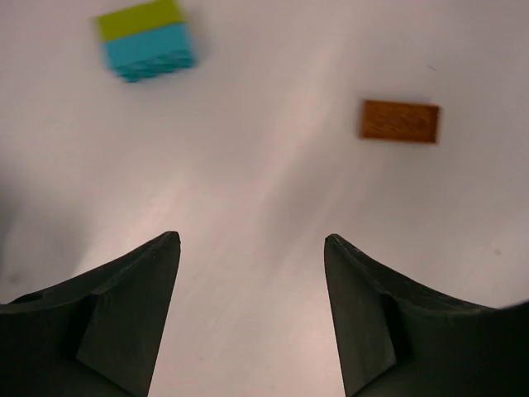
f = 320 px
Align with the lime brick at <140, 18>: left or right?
left

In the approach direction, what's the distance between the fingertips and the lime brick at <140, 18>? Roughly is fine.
about 17 centimetres

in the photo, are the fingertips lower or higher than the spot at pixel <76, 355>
higher

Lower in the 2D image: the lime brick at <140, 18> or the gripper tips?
the gripper tips

